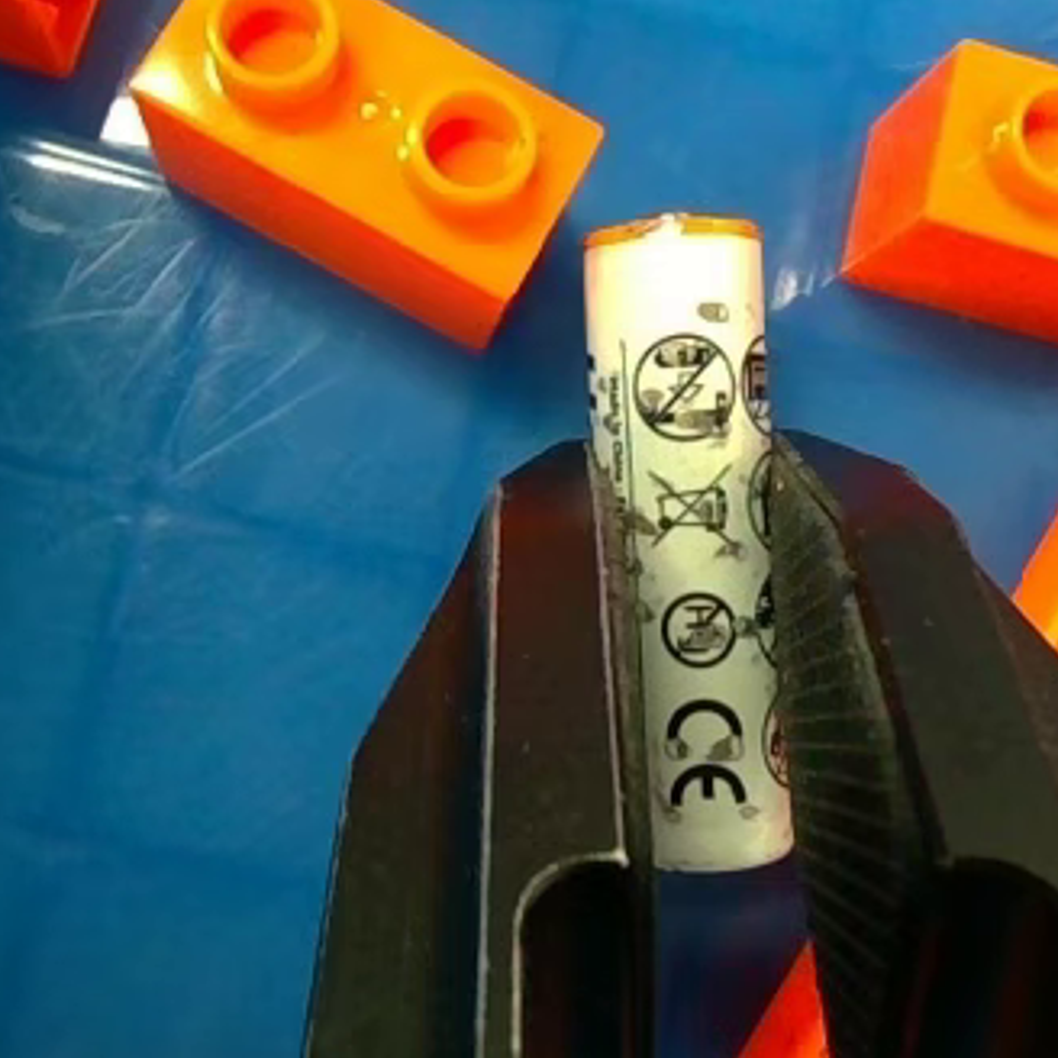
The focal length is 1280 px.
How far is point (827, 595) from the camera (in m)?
0.08
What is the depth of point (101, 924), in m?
0.10
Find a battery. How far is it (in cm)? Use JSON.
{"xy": [691, 562], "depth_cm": 9.4}
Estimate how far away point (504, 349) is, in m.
0.11
